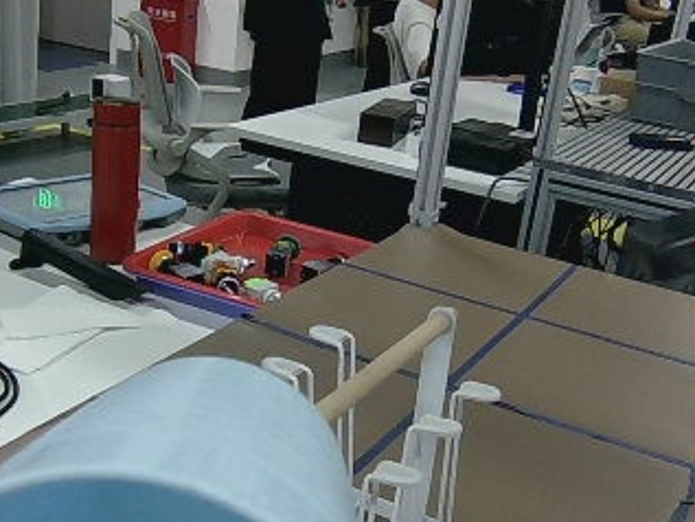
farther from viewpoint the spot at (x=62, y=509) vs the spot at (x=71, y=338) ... The spot at (x=71, y=338)
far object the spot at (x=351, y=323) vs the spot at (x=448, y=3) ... The spot at (x=448, y=3)
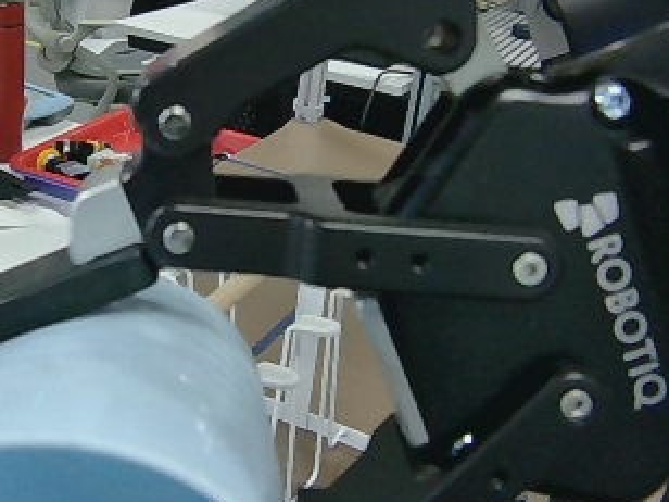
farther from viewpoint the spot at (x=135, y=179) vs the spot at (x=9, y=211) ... The spot at (x=9, y=211)
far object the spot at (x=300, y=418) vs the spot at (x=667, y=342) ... The spot at (x=300, y=418)
